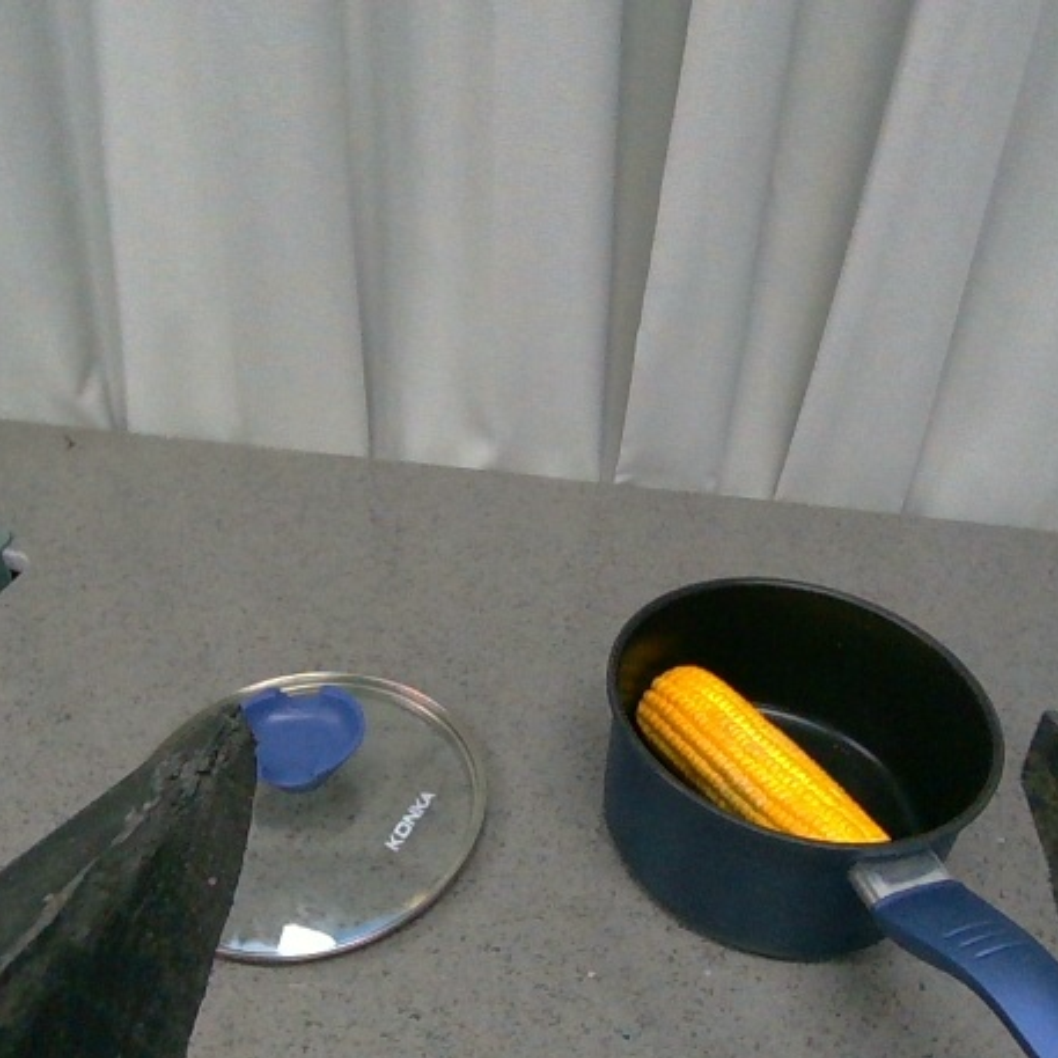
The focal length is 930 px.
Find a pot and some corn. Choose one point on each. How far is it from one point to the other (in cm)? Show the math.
Pot: pixel (876, 695), depth: about 47.1 cm
Corn: pixel (730, 753), depth: about 41.1 cm
Gap across the image: about 8.8 cm
Depth gap = 47.1 - 41.1 = 6.0 cm
Straight-line distance = sqrt(gap across the image^2 + depth gap^2) = sqrt(8.8^2 + 6.0^2) = 10.7 cm
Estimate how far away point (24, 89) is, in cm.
62.0
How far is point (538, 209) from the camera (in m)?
0.614
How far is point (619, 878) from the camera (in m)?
0.417
